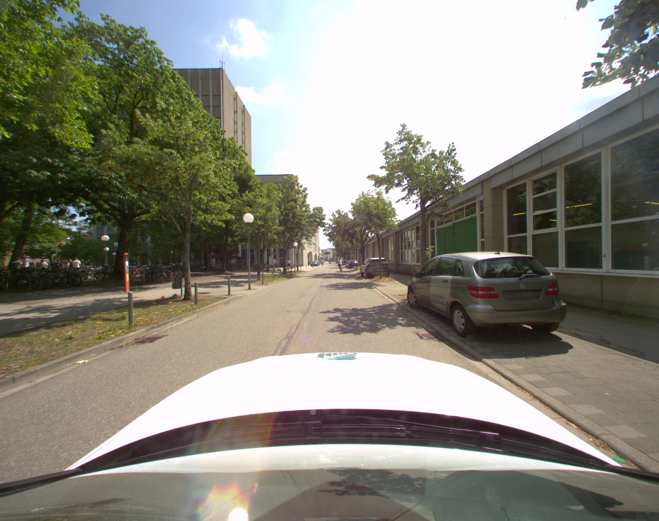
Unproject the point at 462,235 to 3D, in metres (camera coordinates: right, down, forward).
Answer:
(6.69, -1.22, 12.85)

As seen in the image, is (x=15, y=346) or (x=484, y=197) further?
(x=484, y=197)

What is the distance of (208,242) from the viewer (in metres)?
26.1

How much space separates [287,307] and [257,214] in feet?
34.3

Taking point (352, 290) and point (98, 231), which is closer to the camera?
point (352, 290)

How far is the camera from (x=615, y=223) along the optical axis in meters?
6.06

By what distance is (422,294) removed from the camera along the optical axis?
6.66 meters

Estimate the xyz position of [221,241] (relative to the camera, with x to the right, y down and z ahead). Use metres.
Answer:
(-12.37, -1.89, 27.04)

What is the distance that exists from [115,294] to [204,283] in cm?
597

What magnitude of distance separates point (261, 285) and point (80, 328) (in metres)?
10.4

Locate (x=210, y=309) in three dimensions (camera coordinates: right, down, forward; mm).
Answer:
(-4112, 1661, 8210)

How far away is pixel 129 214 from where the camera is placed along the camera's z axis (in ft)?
58.4

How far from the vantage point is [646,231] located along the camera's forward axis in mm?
5460

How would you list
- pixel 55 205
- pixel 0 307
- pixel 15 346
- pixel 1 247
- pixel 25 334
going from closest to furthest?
pixel 15 346
pixel 25 334
pixel 0 307
pixel 55 205
pixel 1 247

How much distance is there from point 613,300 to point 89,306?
14.8 m

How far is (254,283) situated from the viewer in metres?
16.4

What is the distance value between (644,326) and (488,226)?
569 centimetres

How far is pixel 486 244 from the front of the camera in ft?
32.9

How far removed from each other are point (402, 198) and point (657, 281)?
6388 mm

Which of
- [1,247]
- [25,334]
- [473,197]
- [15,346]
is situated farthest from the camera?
[1,247]

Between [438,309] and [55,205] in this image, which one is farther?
[55,205]

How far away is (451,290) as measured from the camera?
16.2ft

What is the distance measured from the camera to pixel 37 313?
6953mm
